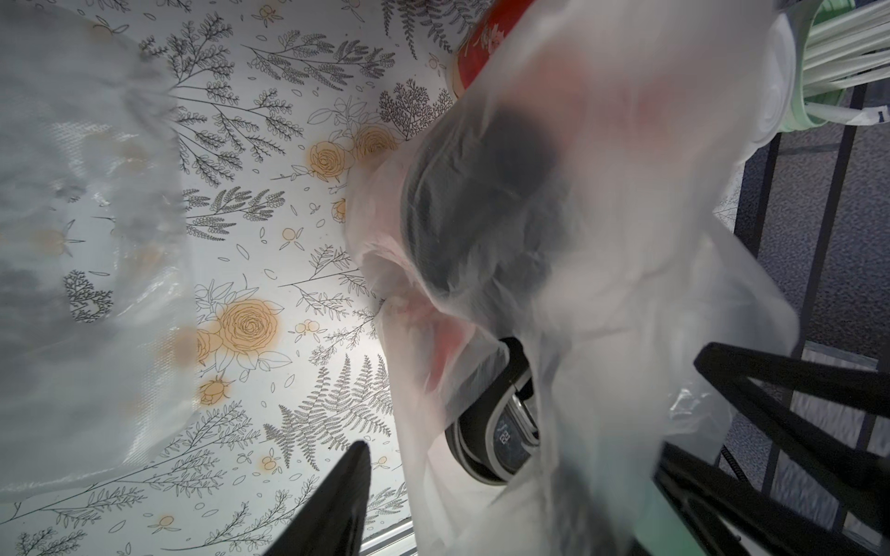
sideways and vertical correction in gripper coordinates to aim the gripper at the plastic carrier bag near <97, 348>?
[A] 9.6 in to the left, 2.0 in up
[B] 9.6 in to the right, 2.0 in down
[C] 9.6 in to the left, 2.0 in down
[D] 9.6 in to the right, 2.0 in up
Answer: C
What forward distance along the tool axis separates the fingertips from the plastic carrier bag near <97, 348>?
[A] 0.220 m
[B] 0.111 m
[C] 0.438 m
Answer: B
